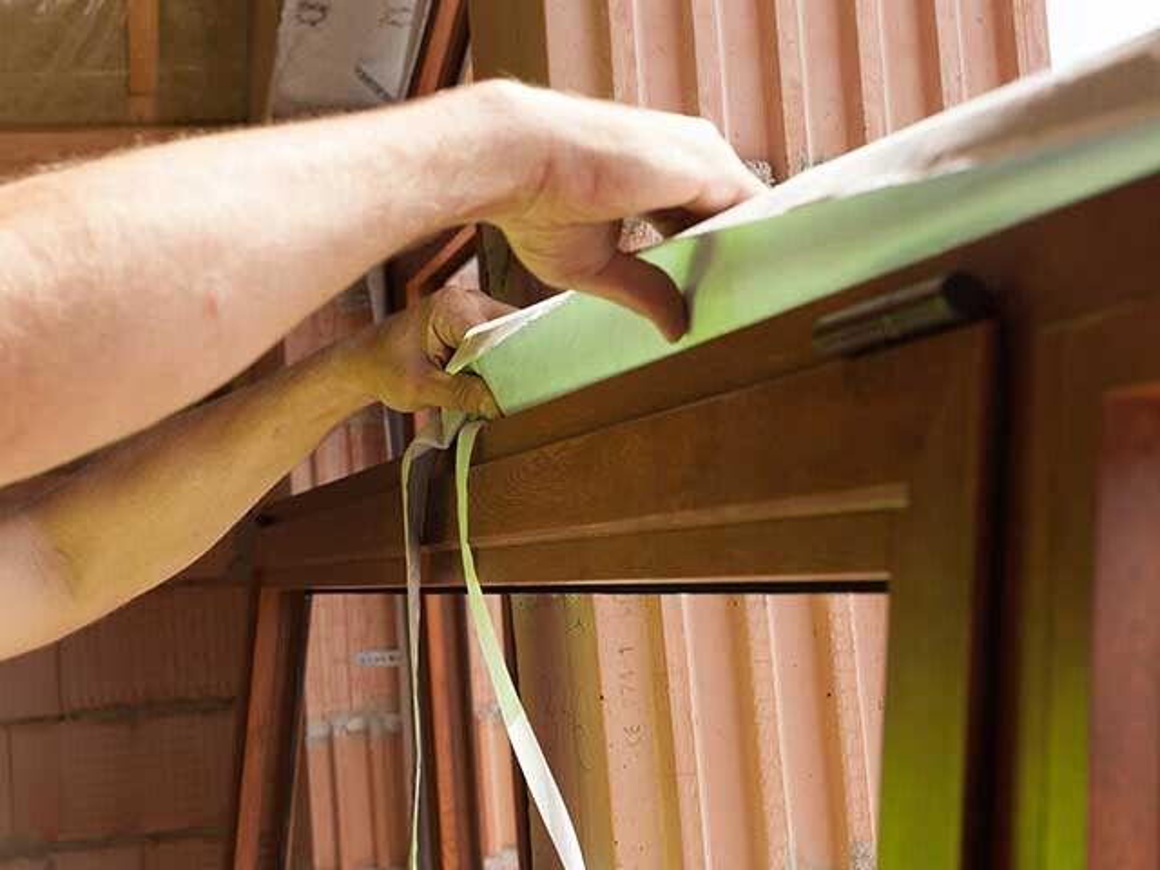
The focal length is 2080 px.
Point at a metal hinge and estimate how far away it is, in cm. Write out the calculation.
Position in the image: (903, 314)
Edges: (814, 341), (986, 290)
Size in pixels = sqrt((986 - 814)**2 + (341 - 290)**2) = 179 px
Real size ~ 8.5 cm
Depth = focal length * real size / size in pixels = 2080 * 8.5 / 179 = 98.8 cm
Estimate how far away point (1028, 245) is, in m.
0.946
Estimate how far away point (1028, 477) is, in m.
0.931
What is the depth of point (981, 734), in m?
0.940
